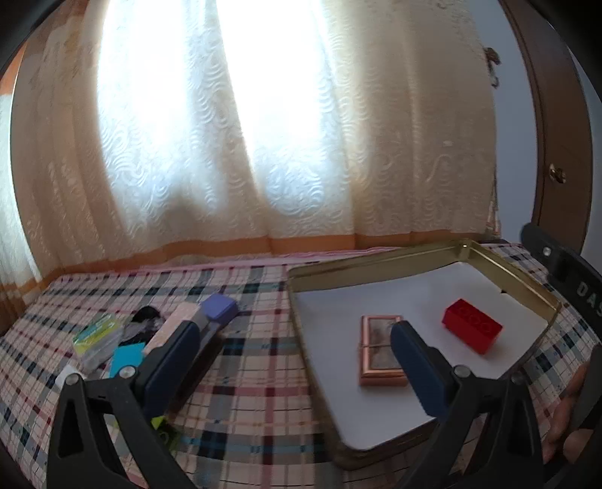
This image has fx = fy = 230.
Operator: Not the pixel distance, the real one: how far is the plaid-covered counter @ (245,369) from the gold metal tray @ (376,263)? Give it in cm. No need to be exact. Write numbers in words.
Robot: Nineteen centimetres.
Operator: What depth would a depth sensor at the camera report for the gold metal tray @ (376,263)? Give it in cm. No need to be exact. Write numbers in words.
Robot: Twenty-seven centimetres.
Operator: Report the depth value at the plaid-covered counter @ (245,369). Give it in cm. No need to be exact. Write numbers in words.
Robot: Nineteen centimetres.
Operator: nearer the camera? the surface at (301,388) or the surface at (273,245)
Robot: The surface at (301,388).
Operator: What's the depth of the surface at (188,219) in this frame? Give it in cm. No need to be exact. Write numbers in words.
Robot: Thirty-nine centimetres.
